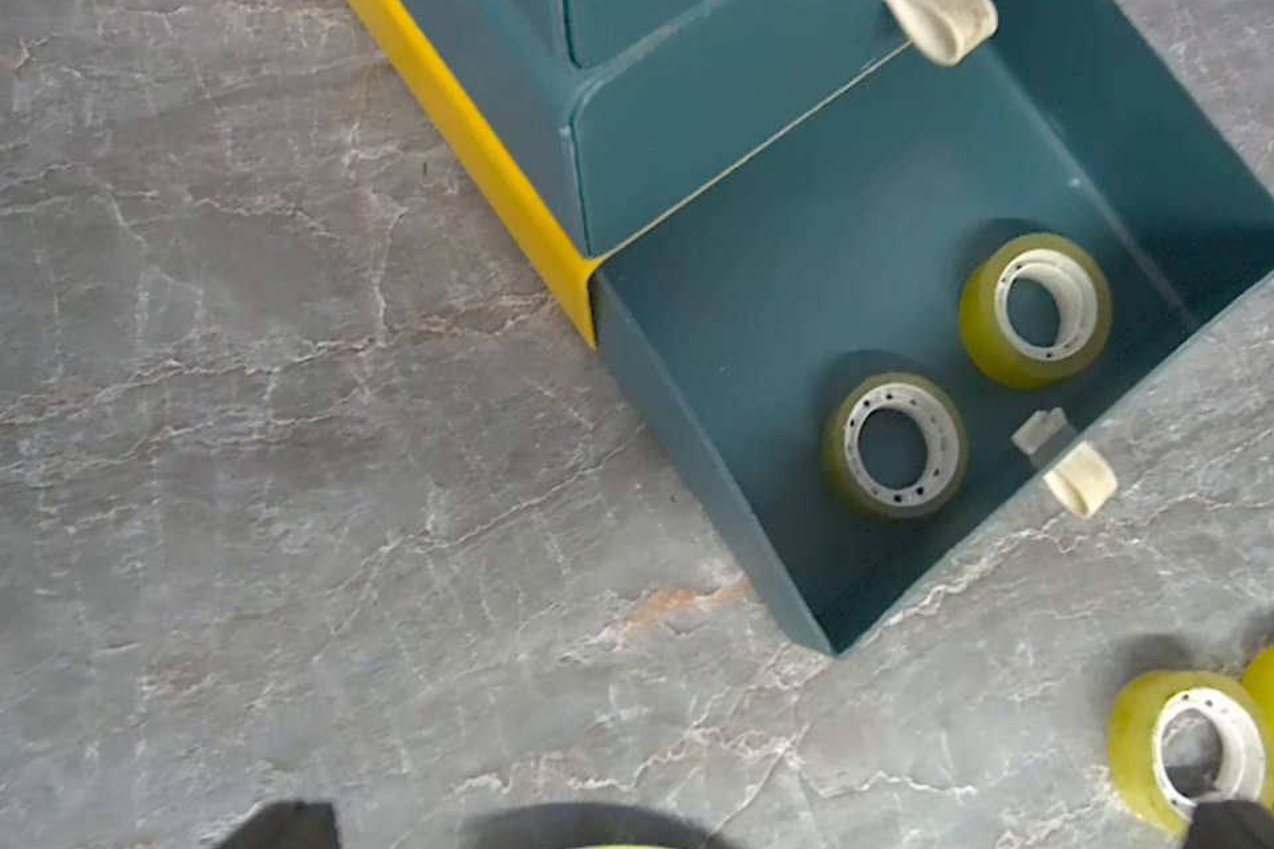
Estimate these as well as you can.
- Do you know how wide the yellow-green tape roll at (1046, 263) is in metres?
- 0.052 m
- The bottom drawer — depth in metres?
- 0.302 m
